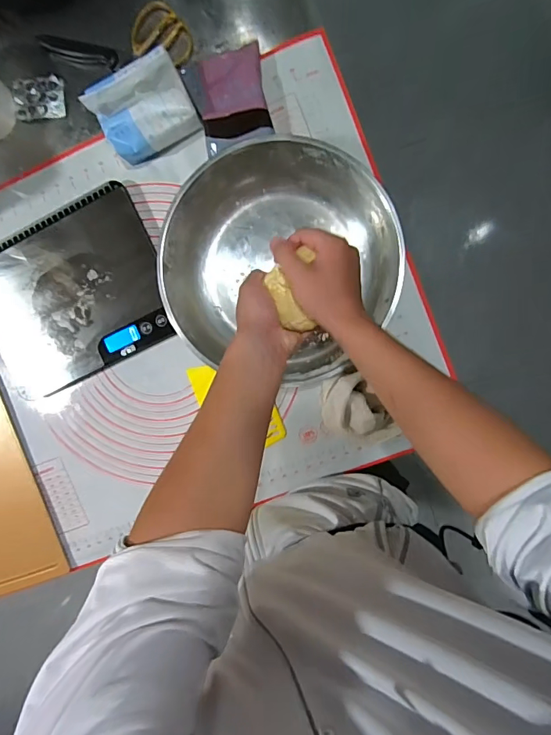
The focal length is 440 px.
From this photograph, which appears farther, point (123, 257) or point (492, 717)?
point (123, 257)

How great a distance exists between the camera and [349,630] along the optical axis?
12.00 inches

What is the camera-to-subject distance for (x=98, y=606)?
0.958ft

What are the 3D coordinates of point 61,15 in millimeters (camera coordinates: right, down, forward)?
(-312, -513, 646)

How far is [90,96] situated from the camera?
530mm

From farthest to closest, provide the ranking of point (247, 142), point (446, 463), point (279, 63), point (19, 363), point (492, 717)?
point (19, 363) → point (279, 63) → point (247, 142) → point (446, 463) → point (492, 717)

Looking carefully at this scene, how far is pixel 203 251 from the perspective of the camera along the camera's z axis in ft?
2.006

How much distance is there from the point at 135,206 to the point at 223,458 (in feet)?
1.504

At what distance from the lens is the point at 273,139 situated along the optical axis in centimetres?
55.2

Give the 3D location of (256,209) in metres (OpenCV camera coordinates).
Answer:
(-0.028, -0.227, 0.637)

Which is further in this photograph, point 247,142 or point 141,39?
point 141,39

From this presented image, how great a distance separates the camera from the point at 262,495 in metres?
0.662

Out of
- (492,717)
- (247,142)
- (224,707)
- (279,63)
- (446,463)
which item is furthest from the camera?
(279,63)

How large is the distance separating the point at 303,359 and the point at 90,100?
16.39 inches

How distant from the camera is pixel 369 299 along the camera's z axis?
62.4 cm

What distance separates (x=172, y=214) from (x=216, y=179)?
7.5 cm

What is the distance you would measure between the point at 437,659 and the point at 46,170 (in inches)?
29.98

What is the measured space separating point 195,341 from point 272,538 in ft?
0.883

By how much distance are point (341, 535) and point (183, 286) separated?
0.374 meters

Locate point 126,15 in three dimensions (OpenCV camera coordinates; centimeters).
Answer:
(-21.3, -50.2, 63.2)

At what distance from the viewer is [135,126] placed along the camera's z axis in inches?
22.75

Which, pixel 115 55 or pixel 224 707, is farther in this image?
pixel 115 55

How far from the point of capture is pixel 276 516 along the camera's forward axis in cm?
57.3
